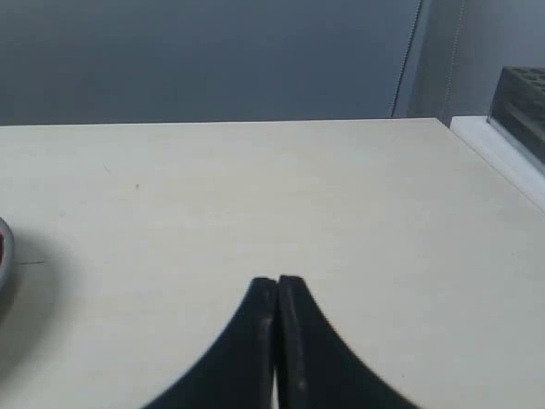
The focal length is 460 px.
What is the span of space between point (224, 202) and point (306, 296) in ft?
1.316

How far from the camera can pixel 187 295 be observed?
383 mm

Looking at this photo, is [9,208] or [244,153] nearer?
[9,208]

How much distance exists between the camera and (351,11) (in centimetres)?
87.2

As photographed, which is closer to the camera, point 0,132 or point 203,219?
point 203,219

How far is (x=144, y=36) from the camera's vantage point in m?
0.817

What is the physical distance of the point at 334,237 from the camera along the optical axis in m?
0.454

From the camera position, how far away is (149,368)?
0.326m

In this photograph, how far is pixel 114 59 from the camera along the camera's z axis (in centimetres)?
82.6

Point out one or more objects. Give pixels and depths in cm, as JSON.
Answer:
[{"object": "dark rack", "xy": [541, 100], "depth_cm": 55.9}]

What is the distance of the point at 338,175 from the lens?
557 mm

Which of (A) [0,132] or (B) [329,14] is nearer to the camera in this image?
(A) [0,132]

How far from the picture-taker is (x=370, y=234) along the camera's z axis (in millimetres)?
459

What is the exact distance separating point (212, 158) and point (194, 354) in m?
0.296

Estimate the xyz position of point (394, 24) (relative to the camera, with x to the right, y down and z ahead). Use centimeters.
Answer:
(24.3, -36.0, 90.4)

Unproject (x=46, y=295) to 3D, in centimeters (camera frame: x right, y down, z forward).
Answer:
(-18.2, 7.3, 37.8)

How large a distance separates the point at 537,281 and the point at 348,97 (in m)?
0.631

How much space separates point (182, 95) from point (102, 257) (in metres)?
0.536
